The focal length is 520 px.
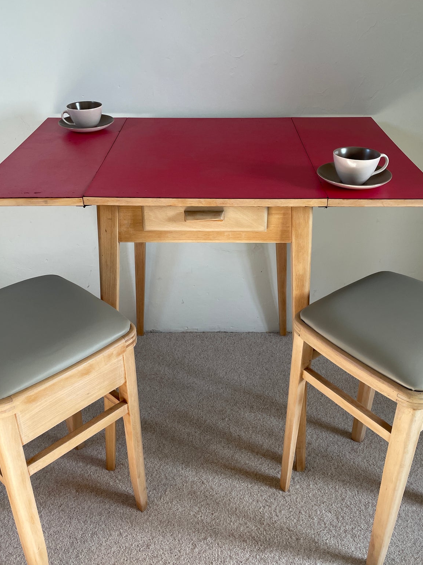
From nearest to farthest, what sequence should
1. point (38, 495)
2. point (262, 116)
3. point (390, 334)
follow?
1. point (390, 334)
2. point (38, 495)
3. point (262, 116)

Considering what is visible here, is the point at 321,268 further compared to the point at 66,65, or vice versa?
the point at 321,268

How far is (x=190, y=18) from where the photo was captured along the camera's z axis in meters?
1.56

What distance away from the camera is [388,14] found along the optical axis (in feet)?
5.06

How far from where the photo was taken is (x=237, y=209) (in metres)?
1.22

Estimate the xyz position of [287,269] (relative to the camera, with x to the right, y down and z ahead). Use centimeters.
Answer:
(29, -5, 198)

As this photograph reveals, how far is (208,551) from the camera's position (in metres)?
1.29

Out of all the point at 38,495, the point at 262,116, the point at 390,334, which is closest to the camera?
the point at 390,334

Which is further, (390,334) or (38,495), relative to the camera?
(38,495)

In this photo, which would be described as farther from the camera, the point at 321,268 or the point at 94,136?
the point at 321,268

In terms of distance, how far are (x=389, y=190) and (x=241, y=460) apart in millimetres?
880

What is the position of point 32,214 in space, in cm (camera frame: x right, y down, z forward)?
(-65, -24, 188)

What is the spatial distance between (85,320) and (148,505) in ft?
1.94

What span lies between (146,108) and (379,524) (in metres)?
1.35

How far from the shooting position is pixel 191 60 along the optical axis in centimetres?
161

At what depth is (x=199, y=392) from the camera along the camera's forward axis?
1799 millimetres

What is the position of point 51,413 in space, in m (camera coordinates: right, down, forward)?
(-0.33, 0.27, 1.08)

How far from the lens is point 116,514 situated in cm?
138

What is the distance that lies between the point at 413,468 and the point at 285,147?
0.98 meters

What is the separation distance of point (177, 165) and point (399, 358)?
68 centimetres

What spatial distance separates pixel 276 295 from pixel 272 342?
0.60 ft

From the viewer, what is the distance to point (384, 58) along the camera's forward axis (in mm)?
1599

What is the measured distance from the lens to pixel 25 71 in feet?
5.35
